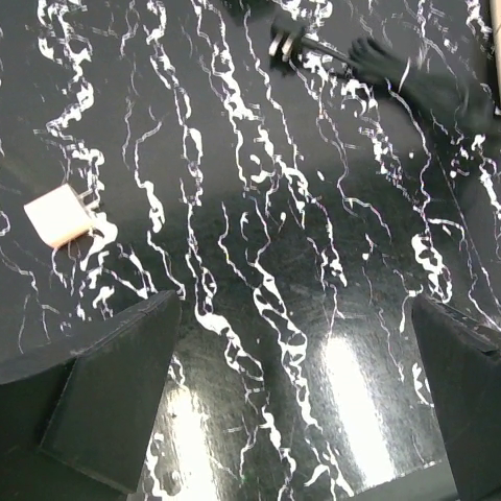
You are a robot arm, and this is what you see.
Moving forward 3 inches, would the gripper's fingertips go farther than the plug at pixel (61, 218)?
No.
Does the plug sit right of your fingertips?
No.
